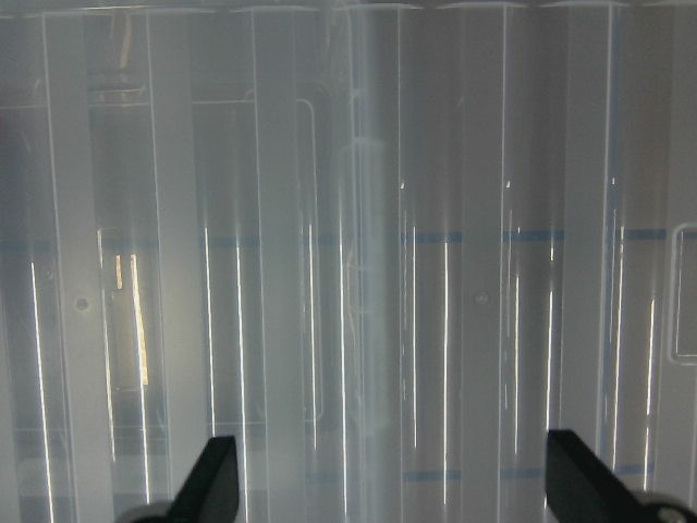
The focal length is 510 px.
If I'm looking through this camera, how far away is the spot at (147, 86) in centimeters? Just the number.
46.2
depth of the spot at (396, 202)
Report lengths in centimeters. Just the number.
48.3
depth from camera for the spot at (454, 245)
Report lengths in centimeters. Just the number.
48.9
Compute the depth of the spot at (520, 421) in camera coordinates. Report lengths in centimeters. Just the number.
50.8
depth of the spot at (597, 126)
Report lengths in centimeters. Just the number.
48.1
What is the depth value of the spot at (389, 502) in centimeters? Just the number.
51.2
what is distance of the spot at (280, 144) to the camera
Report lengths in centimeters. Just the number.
47.3
